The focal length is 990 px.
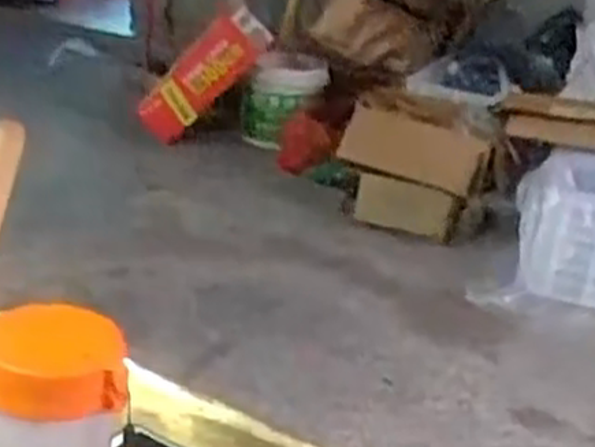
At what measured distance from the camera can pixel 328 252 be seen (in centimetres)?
250.7

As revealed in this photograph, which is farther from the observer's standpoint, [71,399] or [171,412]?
[171,412]

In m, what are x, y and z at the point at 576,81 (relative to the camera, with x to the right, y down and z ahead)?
(0.702, -0.357, 2.616)

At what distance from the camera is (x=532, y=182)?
91.77 inches

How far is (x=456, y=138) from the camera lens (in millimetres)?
2562

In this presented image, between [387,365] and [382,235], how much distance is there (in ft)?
1.842

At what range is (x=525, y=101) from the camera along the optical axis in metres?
2.586

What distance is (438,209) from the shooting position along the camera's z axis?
267.7 cm

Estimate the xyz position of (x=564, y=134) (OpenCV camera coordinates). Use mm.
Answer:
(655, -217, 2542)

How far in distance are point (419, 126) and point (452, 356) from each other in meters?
0.781

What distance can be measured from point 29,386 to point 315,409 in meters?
1.480

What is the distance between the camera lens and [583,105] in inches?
102.05

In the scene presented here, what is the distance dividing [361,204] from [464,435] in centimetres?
85.8

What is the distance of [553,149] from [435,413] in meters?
0.870

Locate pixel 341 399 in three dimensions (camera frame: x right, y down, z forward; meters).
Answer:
(0.085, 0.342, 1.921)

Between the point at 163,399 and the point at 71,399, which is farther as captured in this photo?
the point at 163,399

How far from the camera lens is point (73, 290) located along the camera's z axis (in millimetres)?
2015

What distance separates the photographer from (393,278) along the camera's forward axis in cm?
247.1

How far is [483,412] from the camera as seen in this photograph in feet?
6.376

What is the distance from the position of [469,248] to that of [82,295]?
1.105 meters
